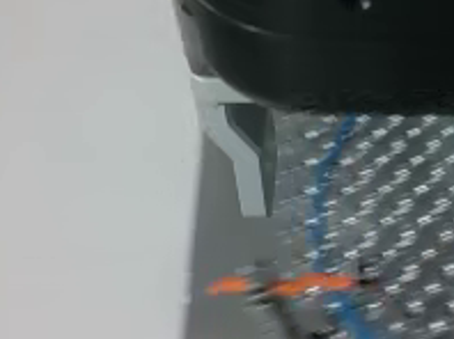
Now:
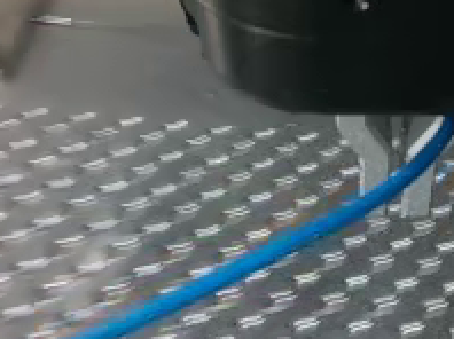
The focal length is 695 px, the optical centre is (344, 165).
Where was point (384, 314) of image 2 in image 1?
out of view
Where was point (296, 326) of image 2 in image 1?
out of view
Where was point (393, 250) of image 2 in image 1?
out of view
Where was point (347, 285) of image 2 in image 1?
out of view
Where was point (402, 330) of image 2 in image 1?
out of view
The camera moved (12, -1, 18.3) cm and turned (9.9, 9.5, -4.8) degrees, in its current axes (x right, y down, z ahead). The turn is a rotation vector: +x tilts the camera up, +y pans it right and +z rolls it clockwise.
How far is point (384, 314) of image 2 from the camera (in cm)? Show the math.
In image 1: out of view, so can't triangulate
Depth ~ 26.3 cm
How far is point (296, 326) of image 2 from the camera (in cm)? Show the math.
In image 1: out of view, so can't triangulate
Depth ~ 25.3 cm
